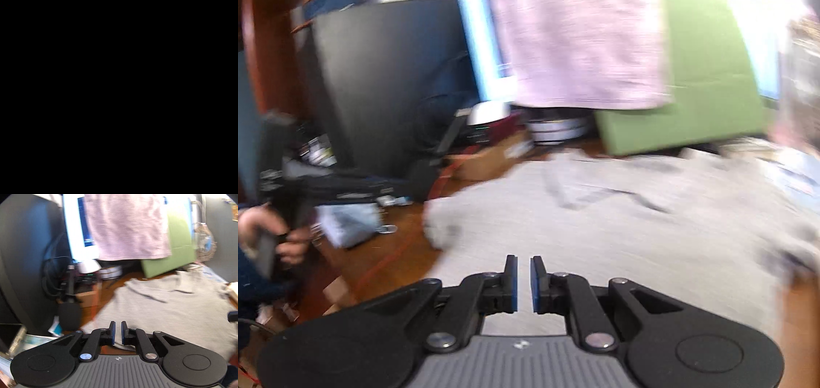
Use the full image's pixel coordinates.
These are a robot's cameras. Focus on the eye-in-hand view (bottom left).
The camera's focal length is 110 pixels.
Estimate the extra distance from the camera to the monitor at pixel 77,236 compared with the spot at 192,339. (Unit: mm)
Answer:
~161 mm
Estimate the extra distance from the camera to the spot at 161,213 compared with the spot at 48,261. (Unit: mm)
Answer:
~57 mm
Estimate the extra distance from the camera to the spot at 135,272 compared with the spot at 59,356. (Unit: mm)
Answer:
~473 mm
Estimate the extra distance from the camera to the spot at 187,335 compared with the spot at 93,344. (Unit: mm)
Answer:
~136 mm
